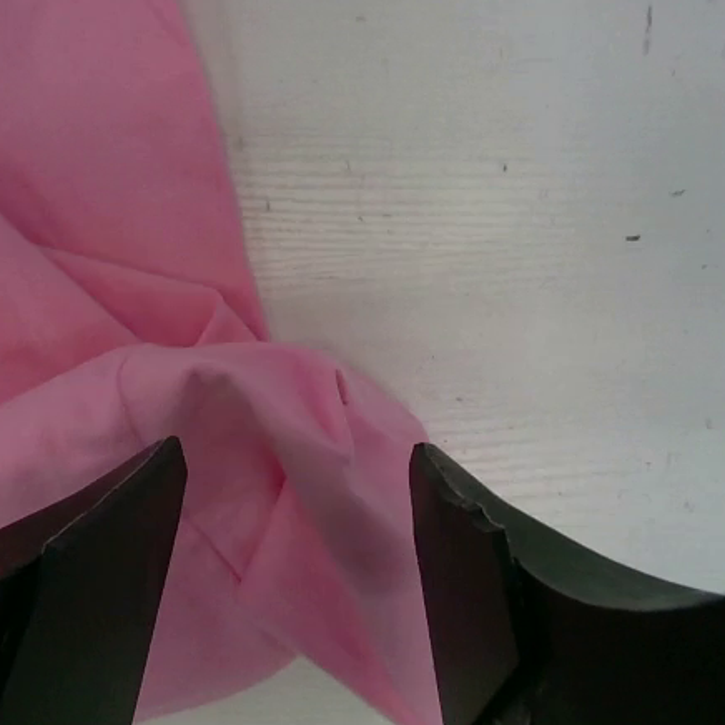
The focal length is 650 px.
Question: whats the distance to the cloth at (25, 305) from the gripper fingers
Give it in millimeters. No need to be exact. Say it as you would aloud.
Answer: one hundred two millimetres

